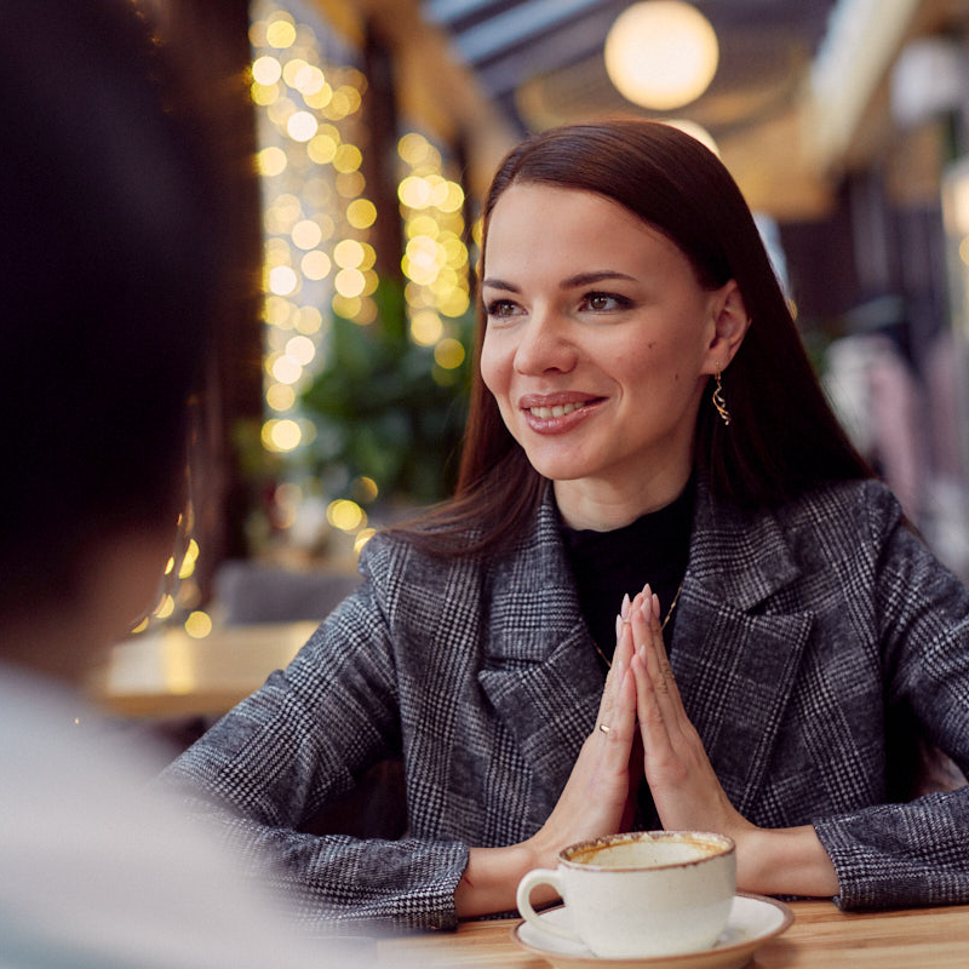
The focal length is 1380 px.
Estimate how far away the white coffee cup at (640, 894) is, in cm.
93.5
